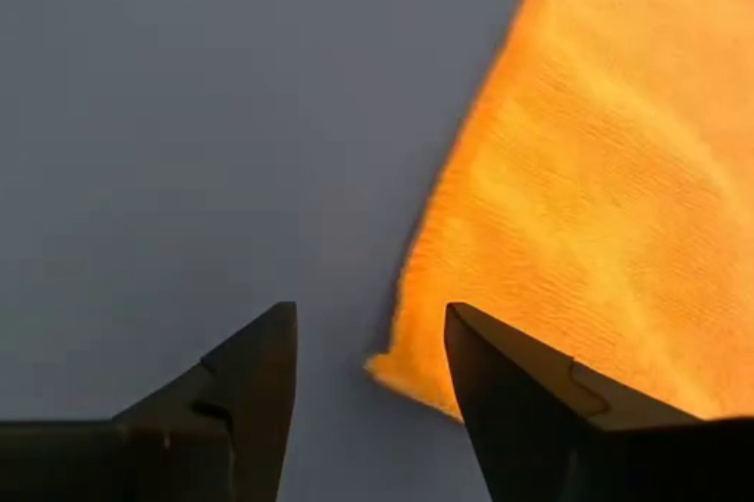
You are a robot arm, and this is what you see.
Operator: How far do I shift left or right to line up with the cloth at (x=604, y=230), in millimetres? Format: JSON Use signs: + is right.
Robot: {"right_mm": 70}
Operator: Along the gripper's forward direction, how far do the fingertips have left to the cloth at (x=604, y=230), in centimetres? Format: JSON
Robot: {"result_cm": 3.4}
